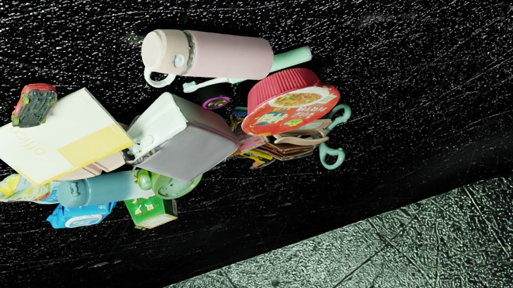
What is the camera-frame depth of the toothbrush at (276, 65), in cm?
98.3
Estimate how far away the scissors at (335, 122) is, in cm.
130.4
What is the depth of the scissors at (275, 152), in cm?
144.5
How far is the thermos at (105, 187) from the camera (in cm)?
123.2
